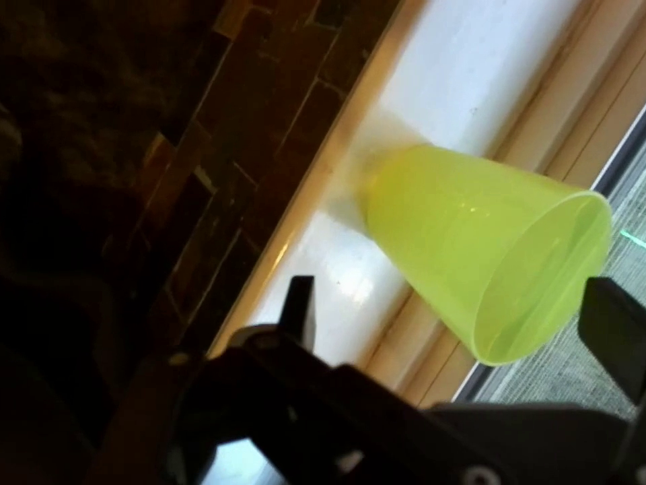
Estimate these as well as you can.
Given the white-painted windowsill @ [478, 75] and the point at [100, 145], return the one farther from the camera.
The point at [100, 145]

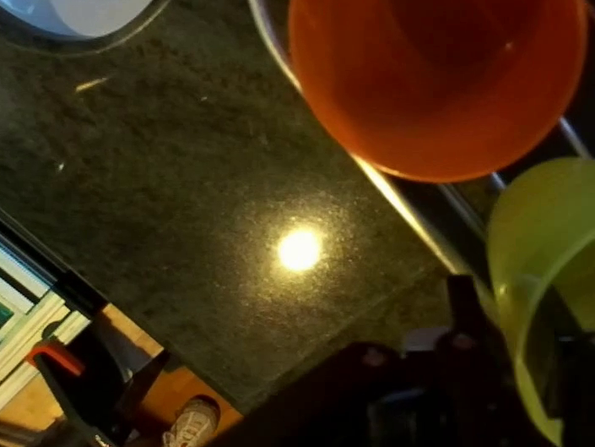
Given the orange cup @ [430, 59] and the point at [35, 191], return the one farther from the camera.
The point at [35, 191]

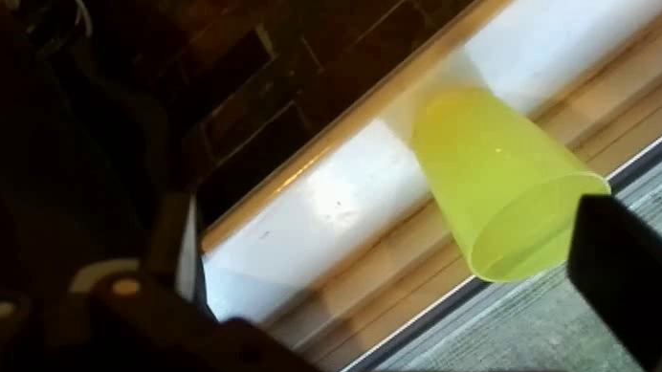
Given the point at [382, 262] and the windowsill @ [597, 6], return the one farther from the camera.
The point at [382, 262]

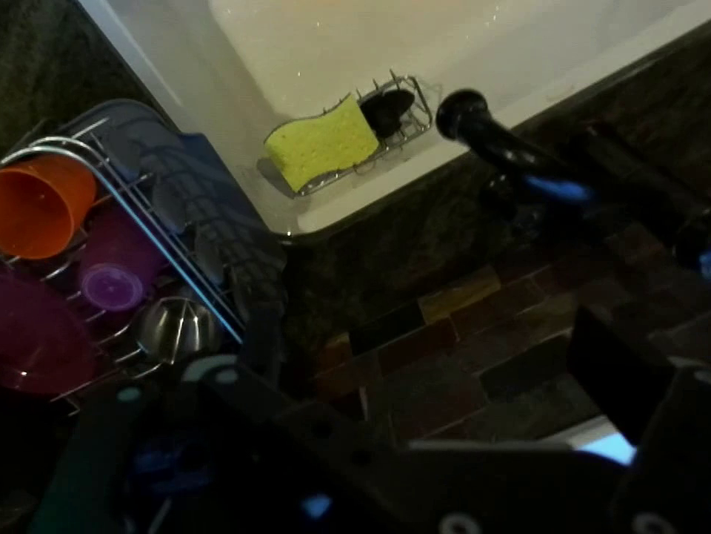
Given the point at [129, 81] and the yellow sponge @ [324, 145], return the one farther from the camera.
The yellow sponge @ [324, 145]

